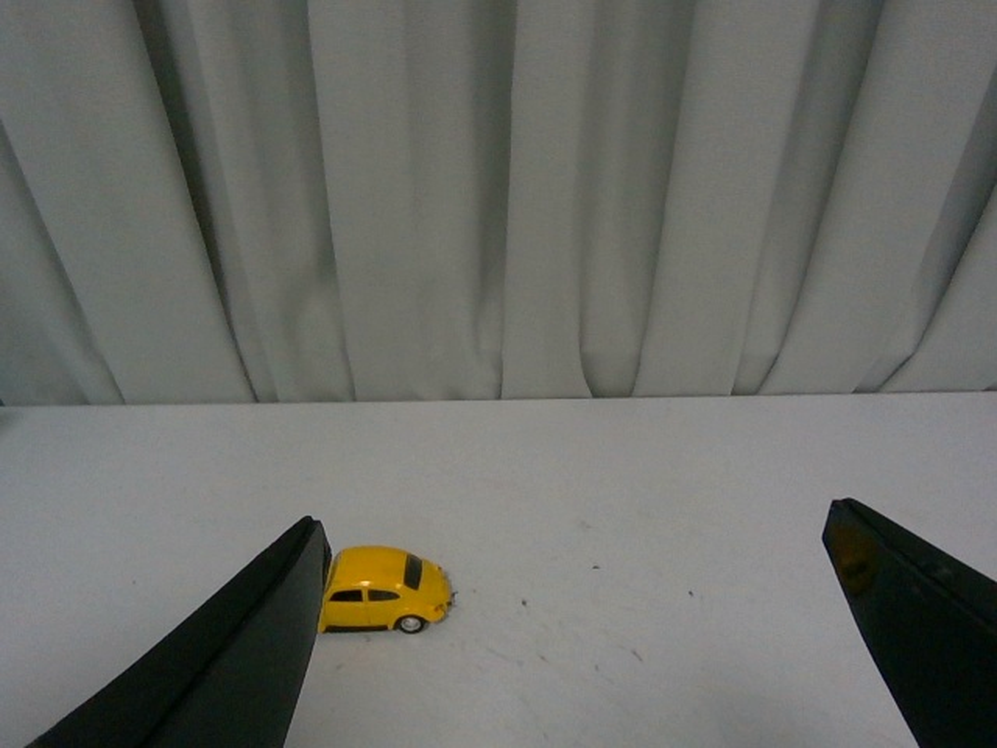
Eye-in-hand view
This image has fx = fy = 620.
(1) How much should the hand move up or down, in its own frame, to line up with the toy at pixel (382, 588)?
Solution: Down 7.9 in
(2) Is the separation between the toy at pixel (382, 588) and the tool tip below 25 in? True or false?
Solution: True
